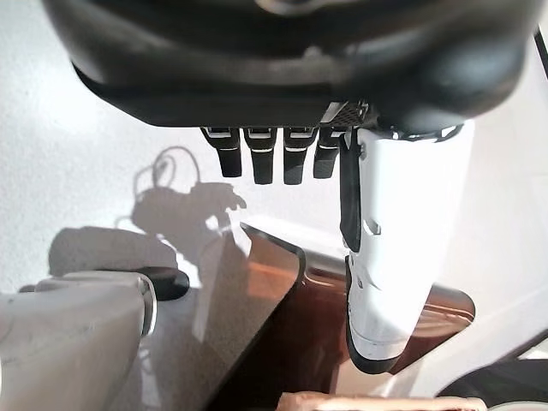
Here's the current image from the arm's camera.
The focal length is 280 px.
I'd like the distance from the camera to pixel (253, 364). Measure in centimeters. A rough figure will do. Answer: 35 centimeters
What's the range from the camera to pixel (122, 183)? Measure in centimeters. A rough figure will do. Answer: 54 centimeters
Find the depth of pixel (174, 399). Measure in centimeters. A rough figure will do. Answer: 53 centimeters
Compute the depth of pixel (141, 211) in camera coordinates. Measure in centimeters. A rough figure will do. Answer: 55 centimeters
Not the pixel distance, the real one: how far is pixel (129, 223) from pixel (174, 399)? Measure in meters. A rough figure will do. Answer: 0.35 meters
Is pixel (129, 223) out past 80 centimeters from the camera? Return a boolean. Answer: false
